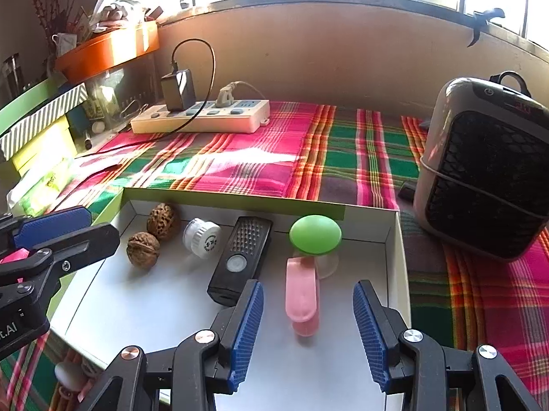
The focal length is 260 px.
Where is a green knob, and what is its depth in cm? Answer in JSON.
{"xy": [313, 234], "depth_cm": 16.2}
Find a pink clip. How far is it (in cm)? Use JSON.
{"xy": [302, 299], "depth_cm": 13.9}
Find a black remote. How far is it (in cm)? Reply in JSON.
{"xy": [243, 255], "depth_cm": 16.1}
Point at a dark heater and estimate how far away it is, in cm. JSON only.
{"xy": [498, 158], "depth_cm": 13.0}
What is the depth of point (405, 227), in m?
0.210
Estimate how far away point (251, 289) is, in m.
0.107
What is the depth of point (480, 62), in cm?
32.8
